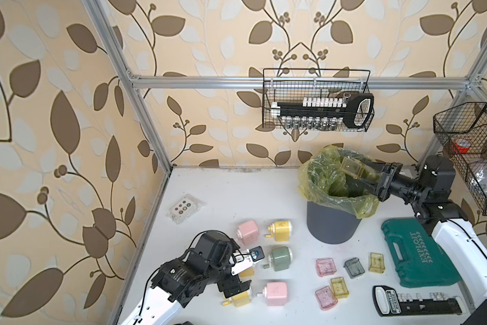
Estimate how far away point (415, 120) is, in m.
1.065
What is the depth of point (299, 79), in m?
0.925
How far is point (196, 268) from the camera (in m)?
0.557
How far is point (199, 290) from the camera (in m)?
0.534
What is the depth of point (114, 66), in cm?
87.8
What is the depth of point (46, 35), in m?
0.628
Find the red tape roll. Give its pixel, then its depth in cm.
(461, 146), 81.8 cm
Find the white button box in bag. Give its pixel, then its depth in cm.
(186, 206), 105.1 cm
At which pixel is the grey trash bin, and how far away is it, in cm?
(328, 225), 98.1 cm
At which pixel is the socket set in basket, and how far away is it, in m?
(356, 110), 0.854 m
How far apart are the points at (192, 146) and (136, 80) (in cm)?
33.8
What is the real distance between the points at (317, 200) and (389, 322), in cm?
43.9
